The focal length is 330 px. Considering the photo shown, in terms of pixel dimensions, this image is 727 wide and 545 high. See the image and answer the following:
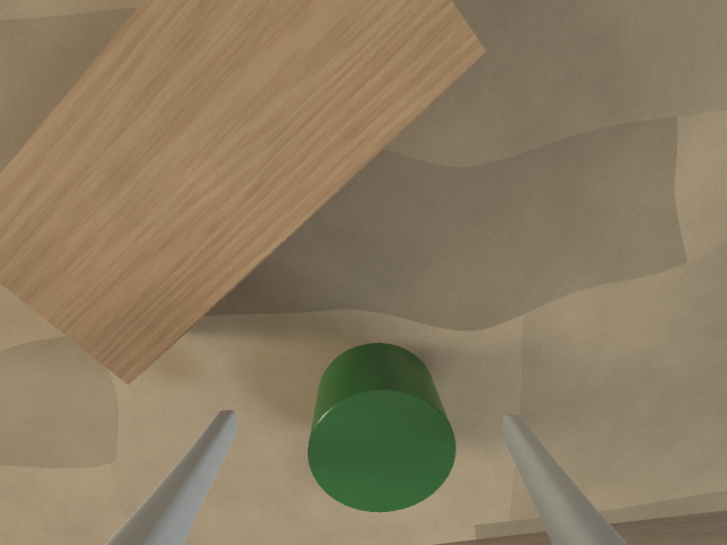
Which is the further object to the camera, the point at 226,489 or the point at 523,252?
the point at 226,489

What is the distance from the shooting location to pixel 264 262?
0.11m

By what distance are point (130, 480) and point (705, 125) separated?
0.24 m

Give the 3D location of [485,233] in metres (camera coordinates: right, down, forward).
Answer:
(0.041, -0.013, 0.112)

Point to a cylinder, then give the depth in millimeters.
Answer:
[379,430], 97 millimeters

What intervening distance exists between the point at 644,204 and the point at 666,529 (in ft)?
0.49

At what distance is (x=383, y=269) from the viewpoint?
4.52 inches

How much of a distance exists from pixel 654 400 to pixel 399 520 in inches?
4.52

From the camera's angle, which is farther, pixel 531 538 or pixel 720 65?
pixel 531 538

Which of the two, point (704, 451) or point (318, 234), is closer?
point (318, 234)

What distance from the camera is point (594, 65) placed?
0.10 metres

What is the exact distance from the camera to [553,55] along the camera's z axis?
0.324ft

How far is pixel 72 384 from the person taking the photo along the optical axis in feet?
0.41

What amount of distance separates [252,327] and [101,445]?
8.0 centimetres

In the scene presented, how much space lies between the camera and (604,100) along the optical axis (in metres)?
0.10

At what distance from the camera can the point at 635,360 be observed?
0.414ft

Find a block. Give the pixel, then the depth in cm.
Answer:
(208, 154), 7.5 cm

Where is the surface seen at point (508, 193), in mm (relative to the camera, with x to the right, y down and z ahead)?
(47, -26, 109)

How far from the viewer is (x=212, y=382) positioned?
12.4cm
